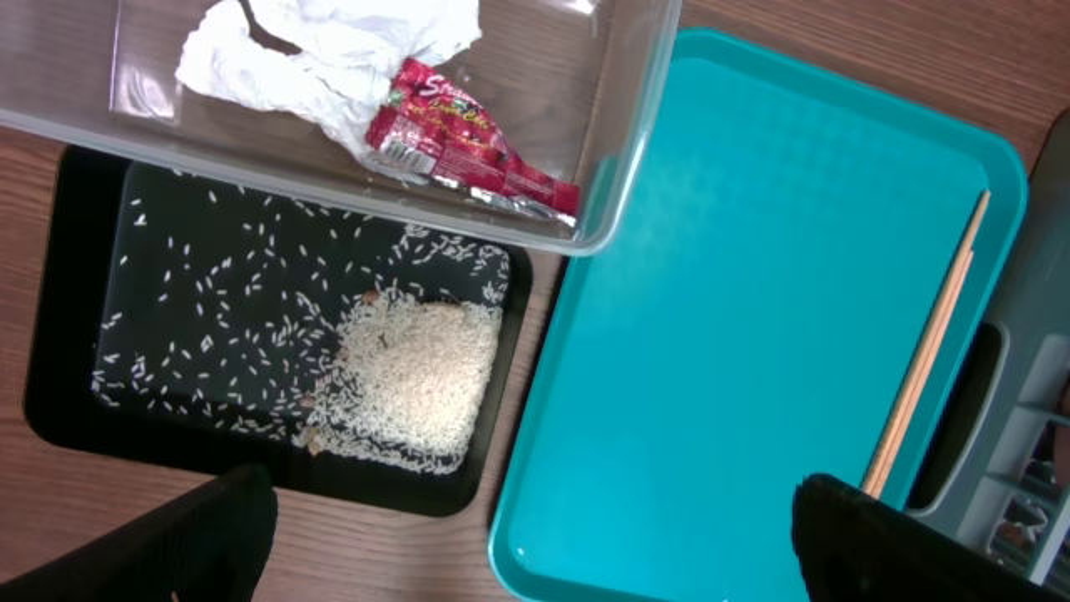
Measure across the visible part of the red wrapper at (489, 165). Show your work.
Real span ≈ 12.1 cm
Endpoints: (388, 98), (561, 213)
Span in pixels = √((561 − 388)² + (213 − 98)²) = 208 px
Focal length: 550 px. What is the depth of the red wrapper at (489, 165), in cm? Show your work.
Depth = focal length × real span / span in pixels = 550 × 12.1 / 208 = 32.0 cm
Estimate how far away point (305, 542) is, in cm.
38.2
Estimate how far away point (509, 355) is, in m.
0.371
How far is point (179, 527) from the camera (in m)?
0.070
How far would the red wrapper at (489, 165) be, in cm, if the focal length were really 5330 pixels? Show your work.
Depth = focal length × real span / span in pixels = 5330 × 12.1 / 208 = 310.1 cm
